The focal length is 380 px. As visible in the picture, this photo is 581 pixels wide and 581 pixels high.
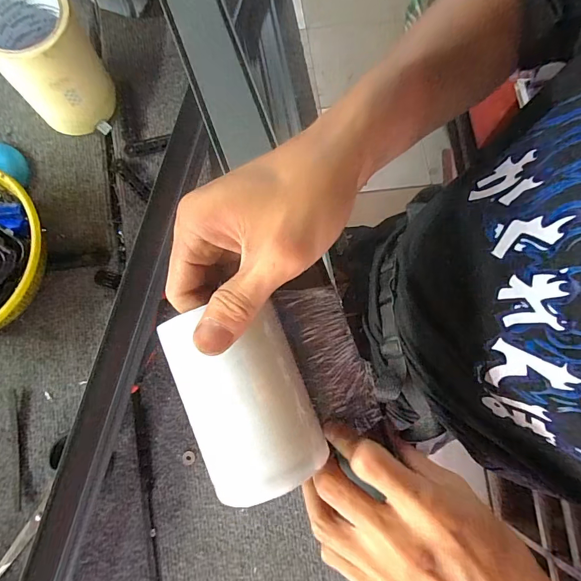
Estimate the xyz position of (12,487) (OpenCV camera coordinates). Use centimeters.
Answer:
(-28.3, 20.0, 37.0)

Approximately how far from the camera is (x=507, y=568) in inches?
8.41

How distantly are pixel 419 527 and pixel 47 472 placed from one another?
35.9 cm

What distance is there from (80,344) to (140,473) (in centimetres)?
15.1

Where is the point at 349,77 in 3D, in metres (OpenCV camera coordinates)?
(0.255, -0.943, 1.712)

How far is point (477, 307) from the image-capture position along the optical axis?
0.30 m

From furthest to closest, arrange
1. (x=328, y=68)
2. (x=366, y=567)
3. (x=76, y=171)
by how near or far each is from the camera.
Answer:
1. (x=328, y=68)
2. (x=76, y=171)
3. (x=366, y=567)

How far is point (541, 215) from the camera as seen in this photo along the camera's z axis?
9.51 inches

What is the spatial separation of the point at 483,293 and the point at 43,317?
42.9 centimetres

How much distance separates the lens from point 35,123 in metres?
0.44

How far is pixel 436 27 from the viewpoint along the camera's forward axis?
24.9 cm

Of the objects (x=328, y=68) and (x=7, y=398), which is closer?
(x=7, y=398)

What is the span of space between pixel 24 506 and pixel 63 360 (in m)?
0.15

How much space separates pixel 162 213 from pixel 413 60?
30.0 cm

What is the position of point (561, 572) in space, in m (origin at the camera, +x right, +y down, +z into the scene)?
(0.686, 0.718, 1.022)

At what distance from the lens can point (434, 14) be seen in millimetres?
258

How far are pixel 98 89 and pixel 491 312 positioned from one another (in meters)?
0.45

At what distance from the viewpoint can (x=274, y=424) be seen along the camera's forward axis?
0.662ft

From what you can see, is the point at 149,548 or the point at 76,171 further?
the point at 76,171

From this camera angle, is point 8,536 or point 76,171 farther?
point 76,171

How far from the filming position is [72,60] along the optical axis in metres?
0.36

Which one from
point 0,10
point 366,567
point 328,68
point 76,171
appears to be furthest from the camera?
point 328,68

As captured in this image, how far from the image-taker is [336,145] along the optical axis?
0.19 m
